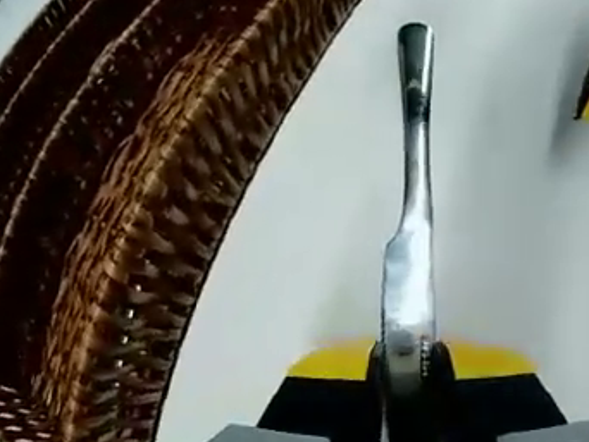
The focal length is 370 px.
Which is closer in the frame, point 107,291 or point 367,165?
point 107,291

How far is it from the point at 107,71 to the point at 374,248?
155 mm

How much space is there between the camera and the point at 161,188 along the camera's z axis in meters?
0.11

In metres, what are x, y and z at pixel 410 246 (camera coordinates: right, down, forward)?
(0.044, 0.010, 0.133)

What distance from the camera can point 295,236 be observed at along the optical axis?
15.0 centimetres

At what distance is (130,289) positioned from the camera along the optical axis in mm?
112

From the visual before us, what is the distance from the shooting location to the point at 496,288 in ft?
0.40

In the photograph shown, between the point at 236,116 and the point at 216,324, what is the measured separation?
0.08 meters

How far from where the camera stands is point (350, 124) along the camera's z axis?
162 mm

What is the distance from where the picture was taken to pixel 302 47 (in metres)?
0.16

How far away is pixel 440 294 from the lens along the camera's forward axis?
12.8 centimetres

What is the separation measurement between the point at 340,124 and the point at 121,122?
0.390 ft

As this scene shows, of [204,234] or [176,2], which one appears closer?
[204,234]

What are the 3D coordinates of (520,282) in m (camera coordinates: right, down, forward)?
(0.086, 0.026, 0.120)

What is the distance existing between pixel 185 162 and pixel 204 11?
12.7 cm

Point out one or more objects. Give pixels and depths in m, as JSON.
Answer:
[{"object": "brown wicker tray", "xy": [104, 179], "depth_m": 0.178}]

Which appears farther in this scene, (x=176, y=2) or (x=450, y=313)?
(x=176, y=2)

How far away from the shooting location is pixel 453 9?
0.577 ft
